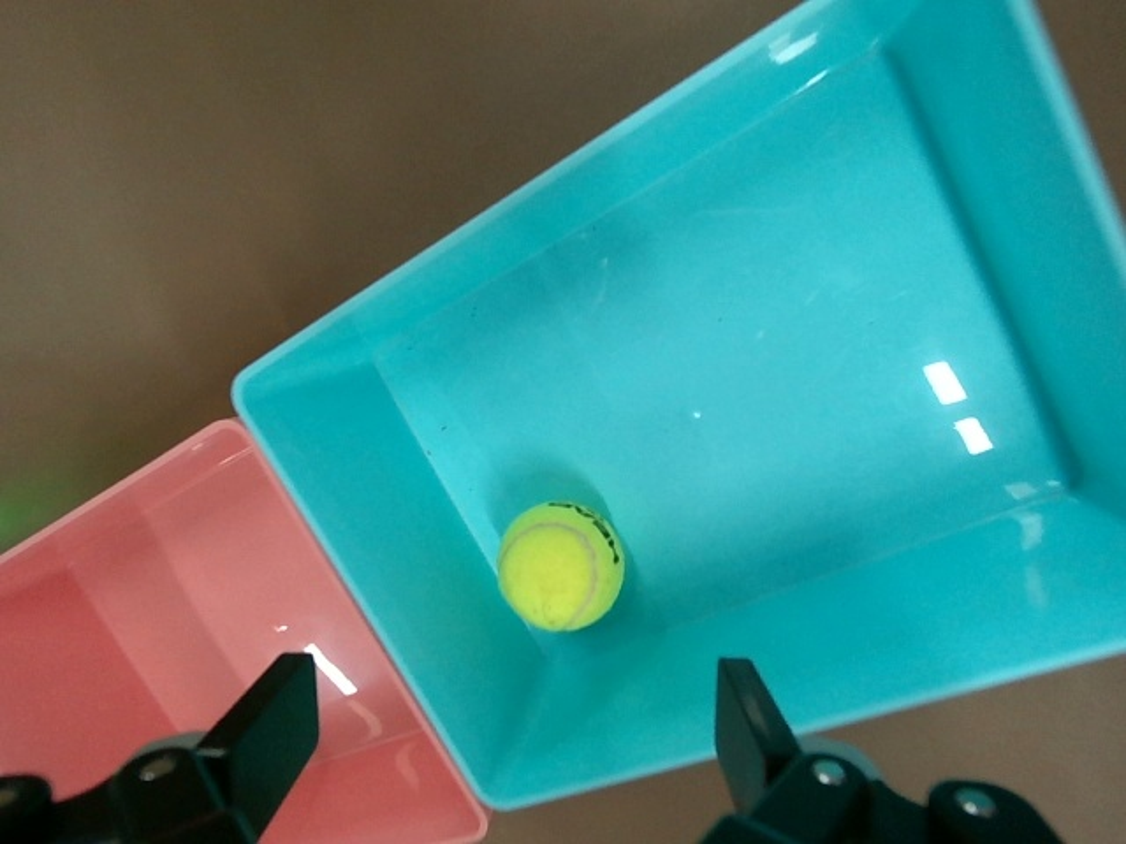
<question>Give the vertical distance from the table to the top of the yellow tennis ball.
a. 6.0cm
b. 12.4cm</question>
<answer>a</answer>
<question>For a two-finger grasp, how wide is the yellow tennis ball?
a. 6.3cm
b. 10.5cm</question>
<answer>a</answer>
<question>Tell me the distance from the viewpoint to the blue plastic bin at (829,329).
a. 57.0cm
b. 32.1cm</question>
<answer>b</answer>
